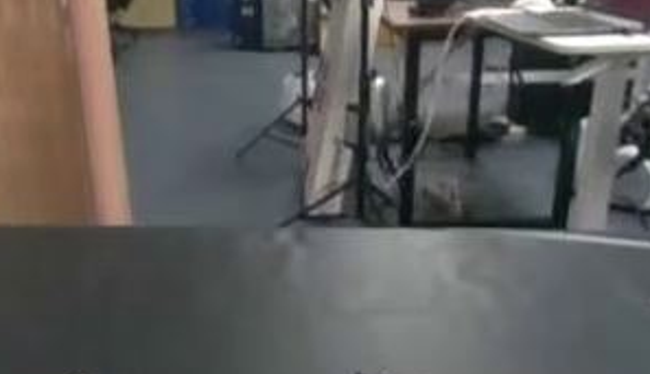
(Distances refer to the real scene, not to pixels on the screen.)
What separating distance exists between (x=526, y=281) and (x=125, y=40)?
21.287ft

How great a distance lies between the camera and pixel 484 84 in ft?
13.740

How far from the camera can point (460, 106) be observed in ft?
13.273

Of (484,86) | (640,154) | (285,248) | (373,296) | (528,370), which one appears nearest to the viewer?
(528,370)

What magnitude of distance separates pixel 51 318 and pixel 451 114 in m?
3.546

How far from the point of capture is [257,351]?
1.498 feet

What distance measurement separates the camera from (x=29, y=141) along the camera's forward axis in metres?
1.927

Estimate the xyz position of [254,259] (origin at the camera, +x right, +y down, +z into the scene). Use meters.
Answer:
(-0.058, 0.058, 0.578)

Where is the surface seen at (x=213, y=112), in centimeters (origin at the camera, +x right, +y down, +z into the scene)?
(-66.7, -43.7, 423.2)

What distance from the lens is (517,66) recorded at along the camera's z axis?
3.866 m

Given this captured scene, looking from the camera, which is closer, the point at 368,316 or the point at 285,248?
the point at 368,316

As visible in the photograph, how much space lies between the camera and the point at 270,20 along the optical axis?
222.58 inches

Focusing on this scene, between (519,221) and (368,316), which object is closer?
(368,316)

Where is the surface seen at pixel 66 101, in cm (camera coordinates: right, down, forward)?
(-72.8, -24.3, 195.3)

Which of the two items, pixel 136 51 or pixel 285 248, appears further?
pixel 136 51

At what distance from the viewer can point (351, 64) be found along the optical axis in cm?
251.6

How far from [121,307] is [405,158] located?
76.20 inches

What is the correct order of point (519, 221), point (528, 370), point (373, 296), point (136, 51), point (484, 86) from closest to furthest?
point (528, 370), point (373, 296), point (519, 221), point (484, 86), point (136, 51)

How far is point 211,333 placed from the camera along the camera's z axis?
1.557 feet

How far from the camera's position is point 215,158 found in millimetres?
3467

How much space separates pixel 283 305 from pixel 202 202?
246.5cm

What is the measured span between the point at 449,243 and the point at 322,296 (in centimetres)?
13.7

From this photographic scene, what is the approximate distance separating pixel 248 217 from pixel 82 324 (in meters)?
2.305
